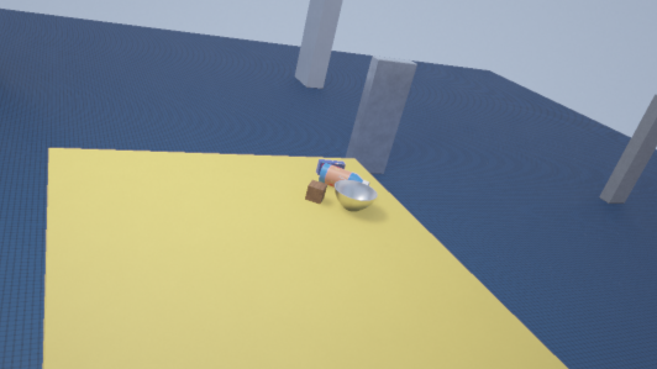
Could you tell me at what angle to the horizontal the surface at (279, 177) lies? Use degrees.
Around 0°.

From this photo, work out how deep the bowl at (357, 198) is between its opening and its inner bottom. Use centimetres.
Around 4.1 cm.

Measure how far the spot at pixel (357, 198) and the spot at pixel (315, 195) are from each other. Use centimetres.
Around 10.2 cm.

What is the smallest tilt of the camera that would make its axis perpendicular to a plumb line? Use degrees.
Around 24°.

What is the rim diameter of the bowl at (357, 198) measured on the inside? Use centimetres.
Around 8.9 cm.

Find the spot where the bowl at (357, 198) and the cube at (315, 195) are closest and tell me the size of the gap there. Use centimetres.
Around 1.7 cm.

